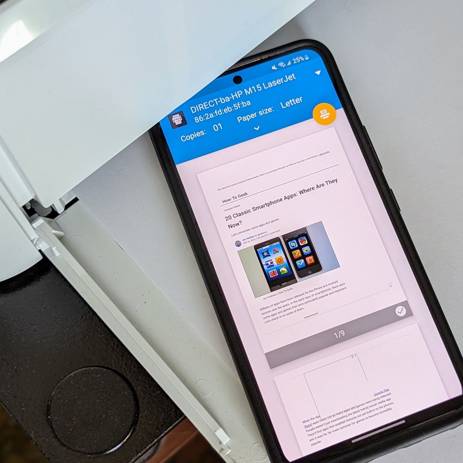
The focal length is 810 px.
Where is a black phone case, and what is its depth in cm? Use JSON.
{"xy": [232, 333], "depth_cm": 29.6}
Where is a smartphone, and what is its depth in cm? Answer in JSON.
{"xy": [366, 263], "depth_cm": 30.5}
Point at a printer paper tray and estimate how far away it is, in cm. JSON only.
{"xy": [160, 341], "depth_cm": 30.2}
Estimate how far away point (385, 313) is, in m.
0.30
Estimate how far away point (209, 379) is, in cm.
30.0
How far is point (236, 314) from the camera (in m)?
0.30
